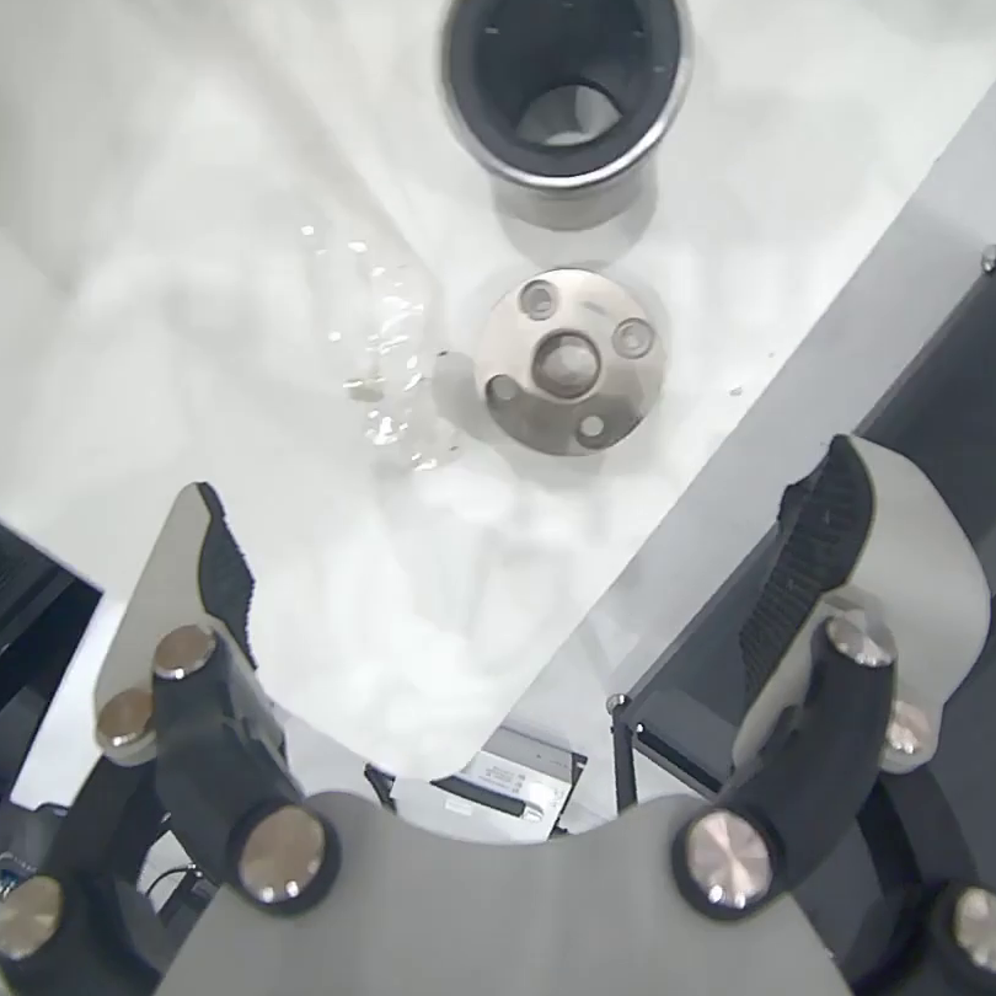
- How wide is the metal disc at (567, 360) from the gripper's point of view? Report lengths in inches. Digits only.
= 2.2
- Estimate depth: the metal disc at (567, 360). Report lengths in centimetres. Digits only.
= 17.6
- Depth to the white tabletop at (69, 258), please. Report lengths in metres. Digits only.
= 0.208
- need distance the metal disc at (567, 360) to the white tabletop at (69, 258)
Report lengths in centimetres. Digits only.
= 18.8
